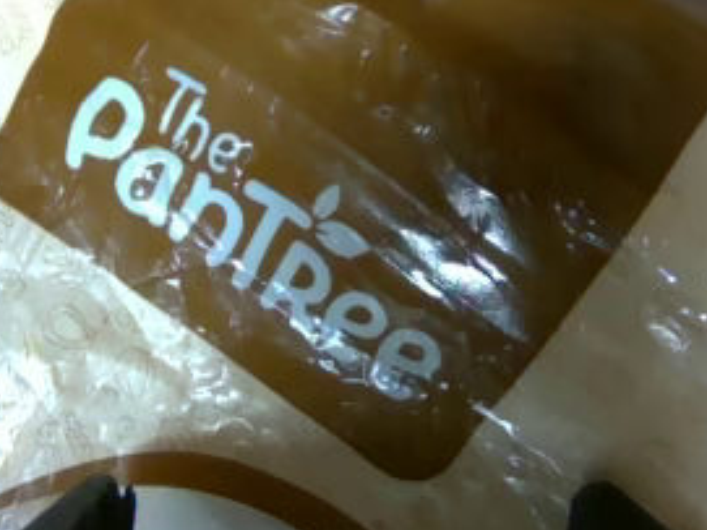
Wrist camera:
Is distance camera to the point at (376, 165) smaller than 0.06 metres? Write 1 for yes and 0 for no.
0
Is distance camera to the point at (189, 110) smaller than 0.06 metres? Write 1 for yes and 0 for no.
0
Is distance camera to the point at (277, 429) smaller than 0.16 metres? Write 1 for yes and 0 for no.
1
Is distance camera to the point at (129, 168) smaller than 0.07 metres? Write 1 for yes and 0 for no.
0
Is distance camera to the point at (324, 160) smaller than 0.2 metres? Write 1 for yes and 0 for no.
1
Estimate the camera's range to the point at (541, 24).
97 millimetres
